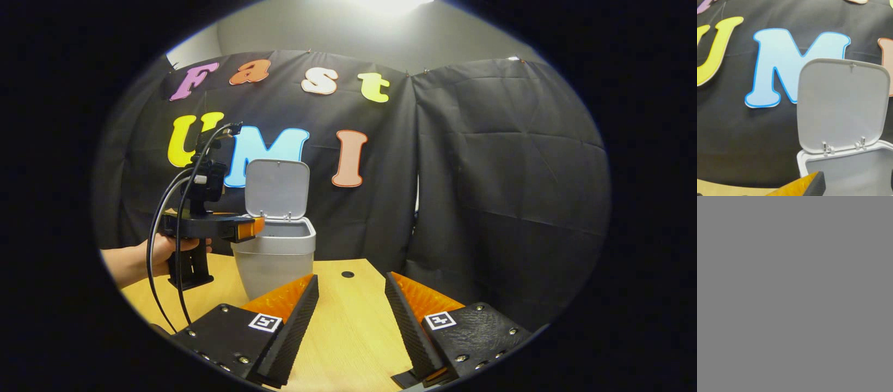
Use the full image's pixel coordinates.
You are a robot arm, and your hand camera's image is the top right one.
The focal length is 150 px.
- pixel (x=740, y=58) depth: 52 centimeters
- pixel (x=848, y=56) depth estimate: 55 centimeters
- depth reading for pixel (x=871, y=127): 30 centimeters
